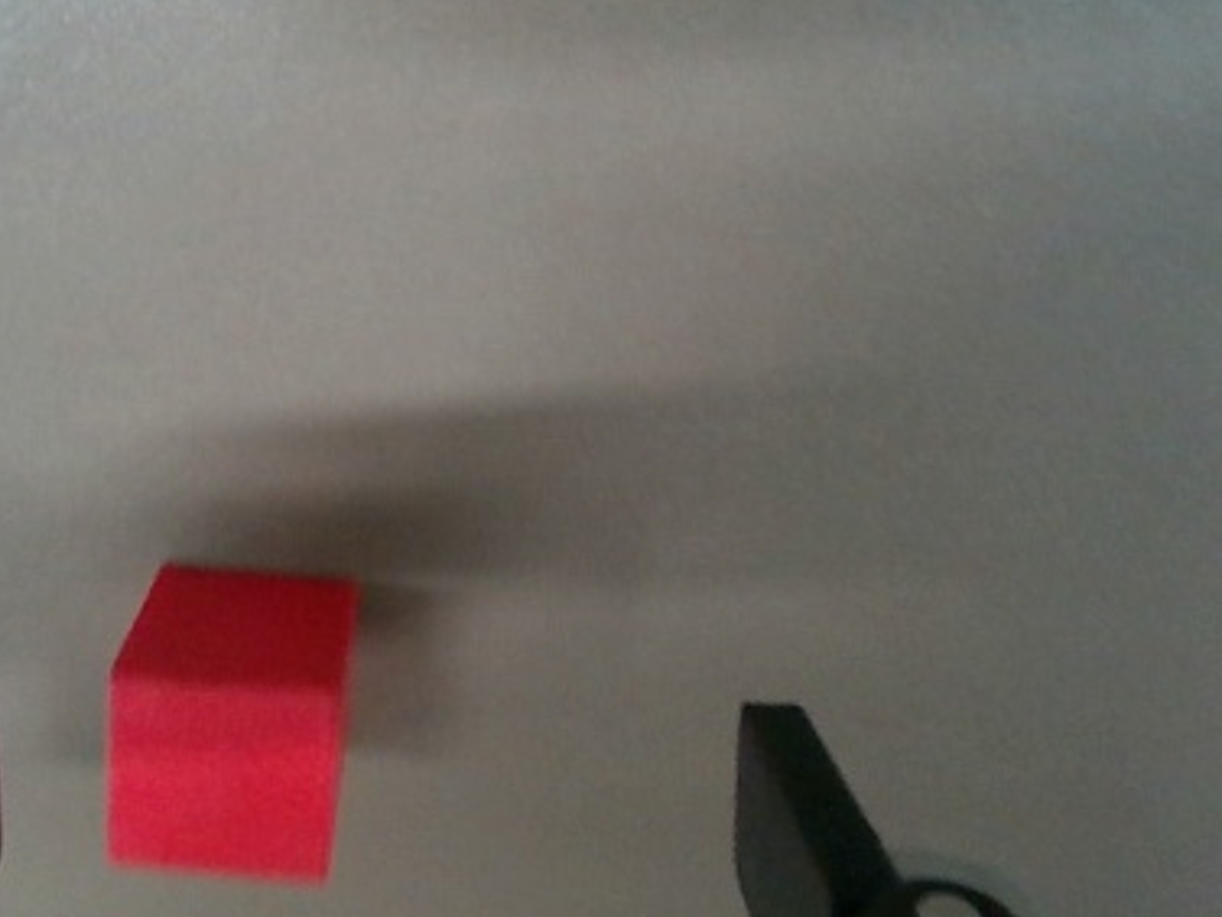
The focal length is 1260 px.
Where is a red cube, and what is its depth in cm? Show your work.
Location: (235, 726)
Opposite edges: (215, 877), (244, 569)
Size in the image = √((244 - 215)² + (877 - 569)²) = 309 px
True size ≈ 4.6 cm
Depth = focal length × true size / size in the image = 1260 × 4.6 / 309 = 18.8 cm
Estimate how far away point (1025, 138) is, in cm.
18.3
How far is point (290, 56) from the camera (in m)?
0.187
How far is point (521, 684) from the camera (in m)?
0.208
